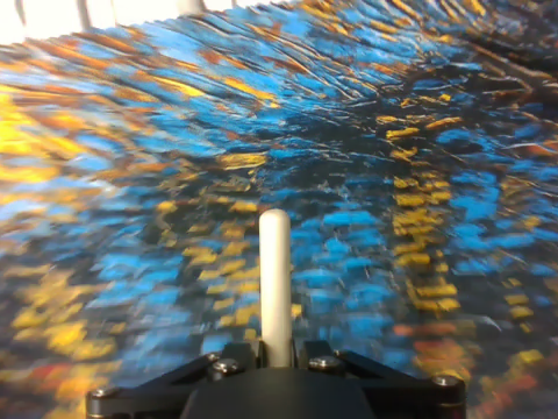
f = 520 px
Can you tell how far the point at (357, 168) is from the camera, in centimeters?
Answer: 38.1 cm
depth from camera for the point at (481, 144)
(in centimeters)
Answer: 38.9 cm
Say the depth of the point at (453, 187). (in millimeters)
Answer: 391 mm
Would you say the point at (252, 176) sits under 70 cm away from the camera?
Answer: yes
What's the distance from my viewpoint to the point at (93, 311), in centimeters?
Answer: 37.6 cm
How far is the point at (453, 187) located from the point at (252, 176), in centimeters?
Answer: 15.0 cm
